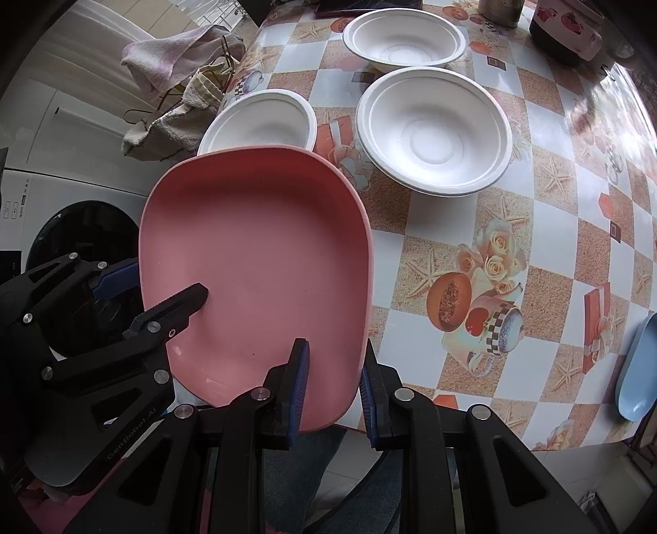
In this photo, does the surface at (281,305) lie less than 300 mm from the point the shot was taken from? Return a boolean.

true

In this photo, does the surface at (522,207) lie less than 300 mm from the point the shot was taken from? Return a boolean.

true

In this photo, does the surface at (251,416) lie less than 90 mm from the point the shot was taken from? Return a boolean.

true

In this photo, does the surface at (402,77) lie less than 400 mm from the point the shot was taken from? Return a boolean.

true

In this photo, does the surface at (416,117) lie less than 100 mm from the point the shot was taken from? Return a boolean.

false

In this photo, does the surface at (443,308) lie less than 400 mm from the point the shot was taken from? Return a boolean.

true

